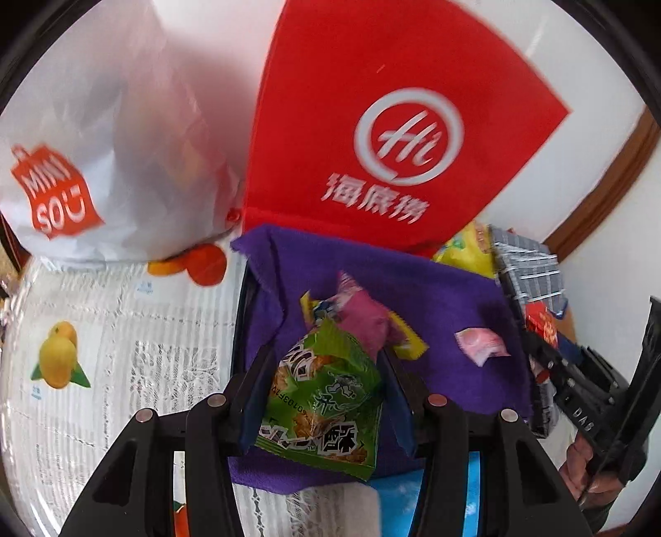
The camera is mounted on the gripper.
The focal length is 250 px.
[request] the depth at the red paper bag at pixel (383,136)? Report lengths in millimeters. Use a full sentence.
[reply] The camera sees the red paper bag at pixel (383,136) at a depth of 158 millimeters.
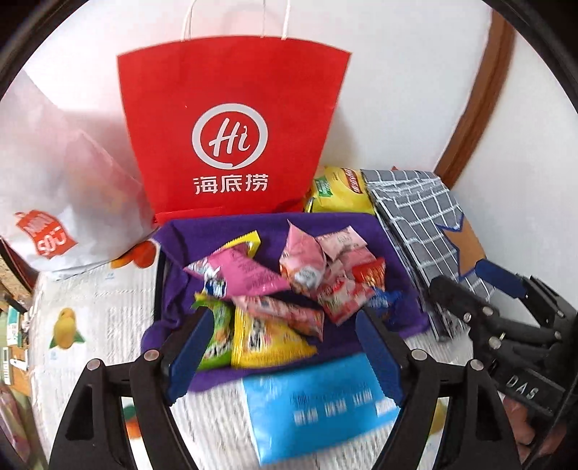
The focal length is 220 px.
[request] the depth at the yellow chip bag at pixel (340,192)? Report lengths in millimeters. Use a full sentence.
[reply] The camera sees the yellow chip bag at pixel (340,192) at a depth of 366 millimeters.
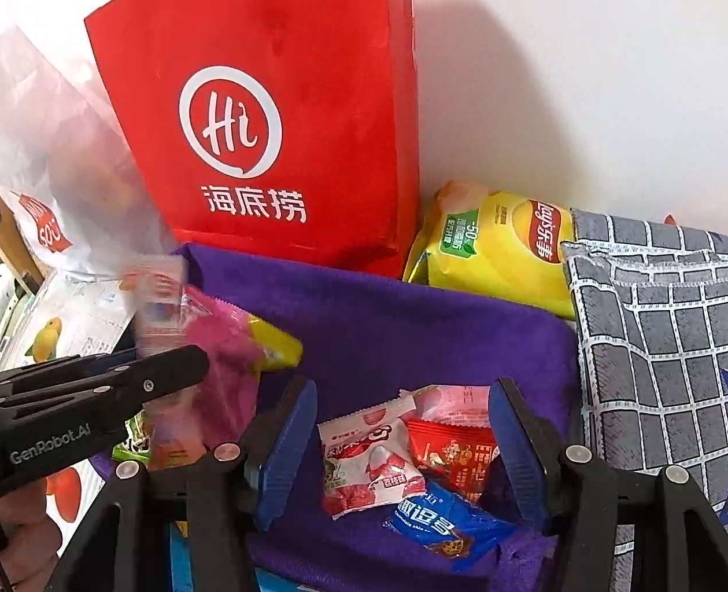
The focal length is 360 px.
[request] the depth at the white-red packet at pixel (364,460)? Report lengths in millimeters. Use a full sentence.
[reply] The camera sees the white-red packet at pixel (364,460) at a depth of 178 millimeters.
